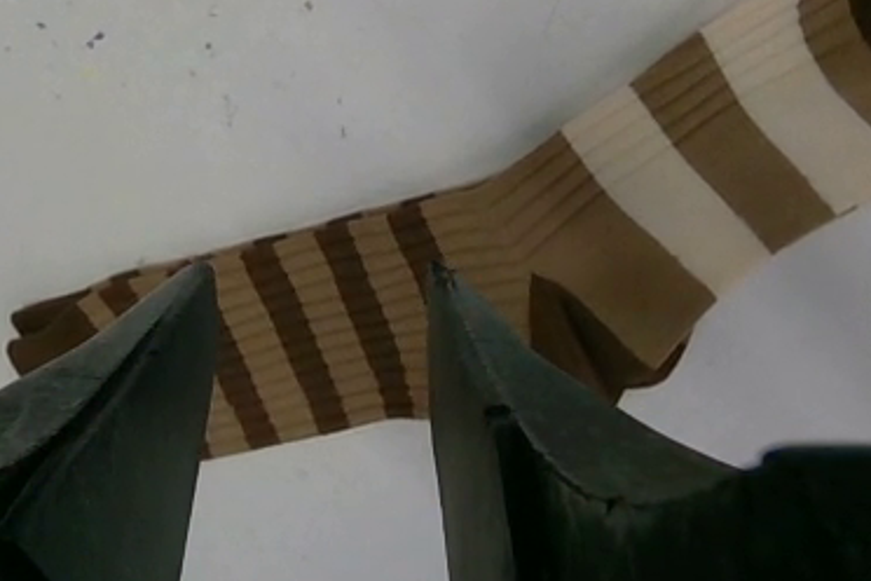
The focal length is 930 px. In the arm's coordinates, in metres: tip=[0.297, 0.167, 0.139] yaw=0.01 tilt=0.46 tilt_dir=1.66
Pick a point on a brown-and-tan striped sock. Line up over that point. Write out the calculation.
Brown-and-tan striped sock: at (865, 64)
Where the gripper would land: (356, 59)
Gap right in the picture ≈ 0.138 m
Gap up in the picture ≈ 0.004 m
Picture right, in the arm's axes = (cos(yaw), sin(yaw)) = (cos(0.01), sin(0.01)) = (1.000, 0.010)
Picture up, in the arm's axes = (-sin(yaw), cos(yaw)) = (-0.010, 1.000)
Move = gap right * picture right + gap up * picture up = 0.138 * (1.000, 0.010) + 0.004 * (-0.010, 1.000) = (0.138, 0.005) m
New position = tip + move = (0.297, 0.167) + (0.138, 0.005) = (0.435, 0.172) m
Distance to move = sqrt(0.138^2 + 0.005^2) = 0.138 m
Lined up before moving (within 0.02 m)? 0.138 >= 0.02, so no
